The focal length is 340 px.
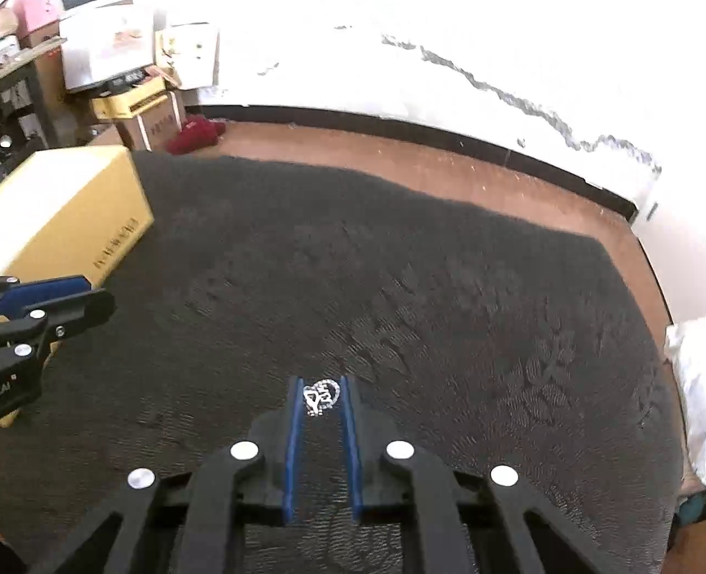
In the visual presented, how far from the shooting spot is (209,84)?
4.304 ft

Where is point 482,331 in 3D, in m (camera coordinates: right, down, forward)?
(0.119, 0.039, 0.290)

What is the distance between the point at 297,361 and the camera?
0.844ft

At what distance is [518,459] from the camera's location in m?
0.215

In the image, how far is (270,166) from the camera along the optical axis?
0.440m

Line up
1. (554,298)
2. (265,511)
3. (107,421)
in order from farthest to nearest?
(554,298) > (107,421) > (265,511)

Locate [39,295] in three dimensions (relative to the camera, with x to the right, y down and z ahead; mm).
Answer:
(-136, 1, 99)

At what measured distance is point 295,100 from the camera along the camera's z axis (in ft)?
4.679

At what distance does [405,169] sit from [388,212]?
3.337 feet

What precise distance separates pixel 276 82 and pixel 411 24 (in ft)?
2.260

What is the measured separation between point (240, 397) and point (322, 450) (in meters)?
0.073

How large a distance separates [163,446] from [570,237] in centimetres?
53.0

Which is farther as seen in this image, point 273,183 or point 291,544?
point 273,183

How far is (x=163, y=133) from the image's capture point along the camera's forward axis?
1265 mm

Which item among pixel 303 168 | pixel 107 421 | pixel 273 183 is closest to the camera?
pixel 107 421

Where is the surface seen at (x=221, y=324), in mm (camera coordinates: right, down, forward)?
(-112, 32, 273)

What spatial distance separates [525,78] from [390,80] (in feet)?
1.959

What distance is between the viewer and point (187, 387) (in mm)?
233

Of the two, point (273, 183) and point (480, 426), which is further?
point (273, 183)

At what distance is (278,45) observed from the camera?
3.987 feet

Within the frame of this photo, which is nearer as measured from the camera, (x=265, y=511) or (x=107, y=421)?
(x=265, y=511)

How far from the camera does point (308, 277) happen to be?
31.3 centimetres

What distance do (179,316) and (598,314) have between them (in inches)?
17.64
